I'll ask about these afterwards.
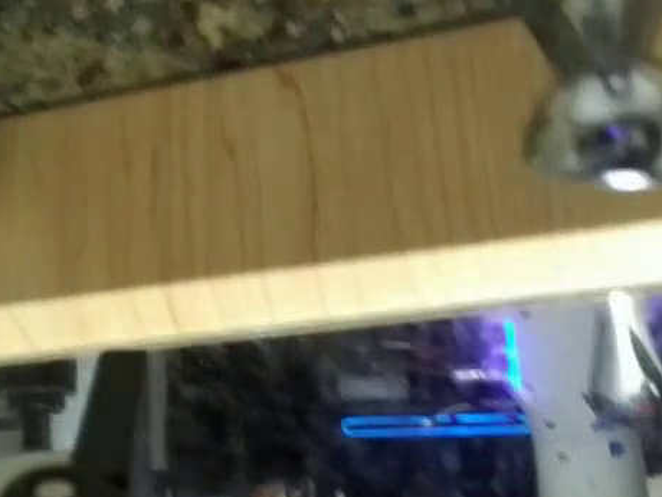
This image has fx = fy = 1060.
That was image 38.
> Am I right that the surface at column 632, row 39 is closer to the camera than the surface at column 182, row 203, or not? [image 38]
Yes
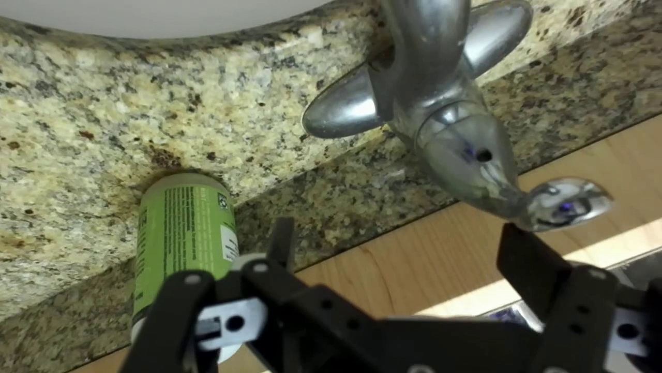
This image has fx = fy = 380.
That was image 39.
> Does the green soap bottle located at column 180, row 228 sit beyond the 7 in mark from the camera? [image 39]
Yes
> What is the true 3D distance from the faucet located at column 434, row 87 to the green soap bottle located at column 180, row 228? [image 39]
As the crow flies, the faucet located at column 434, row 87 to the green soap bottle located at column 180, row 228 is 6.7 in.
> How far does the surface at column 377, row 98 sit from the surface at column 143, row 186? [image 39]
The surface at column 377, row 98 lies at a distance from the surface at column 143, row 186 of about 7.0 in.
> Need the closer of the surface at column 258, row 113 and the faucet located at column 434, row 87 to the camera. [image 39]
Between the surface at column 258, row 113 and the faucet located at column 434, row 87, the one more in the foreground is the faucet located at column 434, row 87.
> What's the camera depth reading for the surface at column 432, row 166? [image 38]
The estimated depth of the surface at column 432, row 166 from the camera is 10.0 in.
